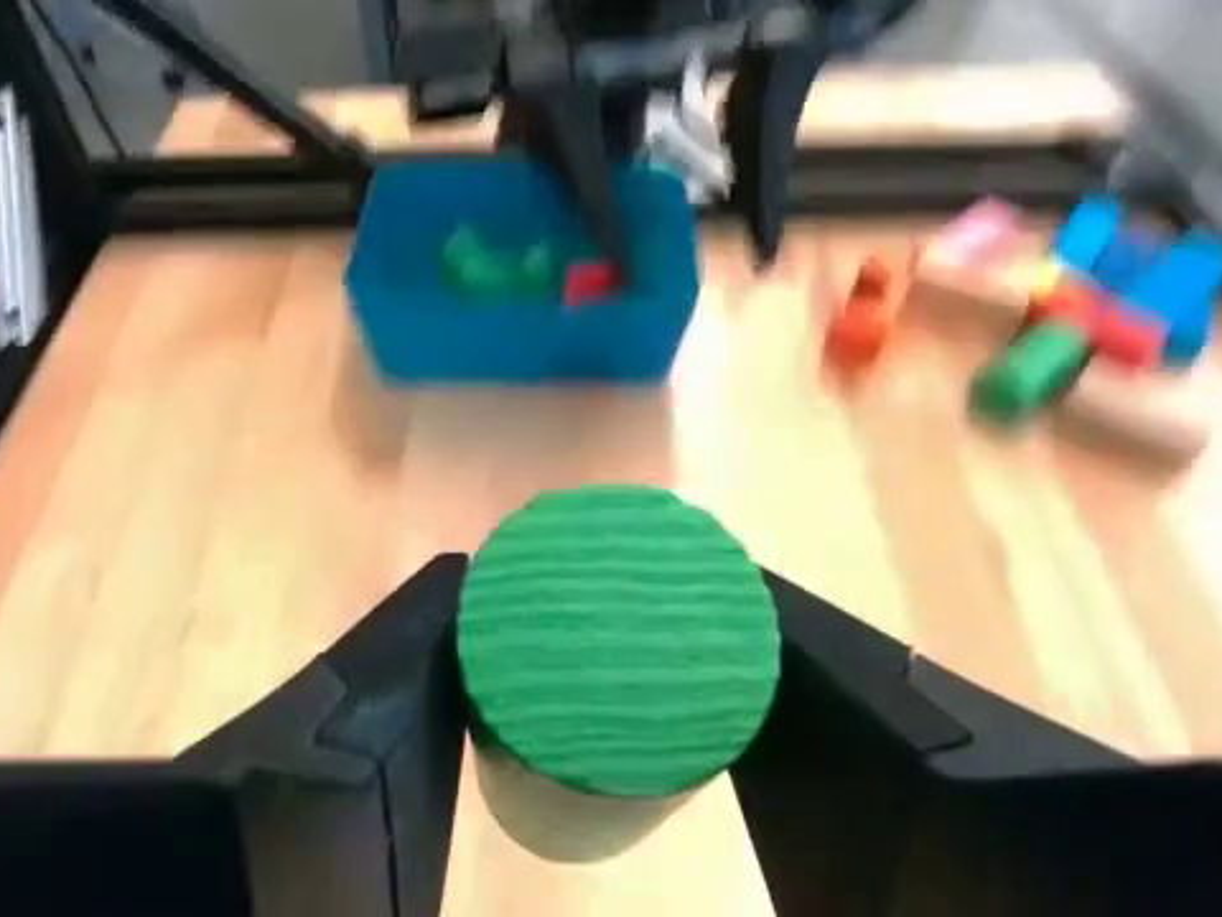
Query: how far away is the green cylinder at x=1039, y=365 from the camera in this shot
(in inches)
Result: About 16.5 inches
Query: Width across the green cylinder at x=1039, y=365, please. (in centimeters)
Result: About 3.4 centimeters
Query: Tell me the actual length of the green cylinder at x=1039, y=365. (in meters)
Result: About 0.068 meters
